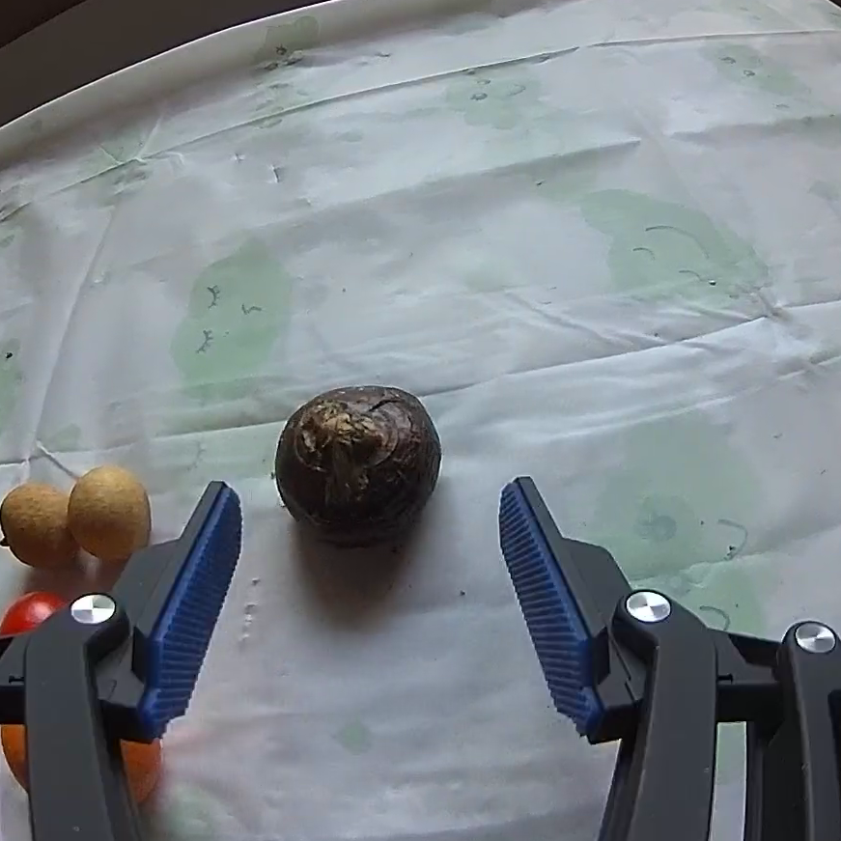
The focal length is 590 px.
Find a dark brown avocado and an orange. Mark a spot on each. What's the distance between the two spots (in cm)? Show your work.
Dark brown avocado: pixel (360, 463), depth ~ 12.6 cm
Orange: pixel (138, 766), depth ~ 10.0 cm
Difference in the image plane ~ 8.5 cm
Depth difference = 12.6 - 10.0 = 2.6 cm
Total distance = sqrt(difference in the image plane**2 + depth difference**2) = sqrt(8.5**2 + 2.6**2) = 8.9 cm
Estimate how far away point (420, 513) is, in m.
0.14
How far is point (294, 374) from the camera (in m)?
0.18
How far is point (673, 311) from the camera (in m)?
0.16
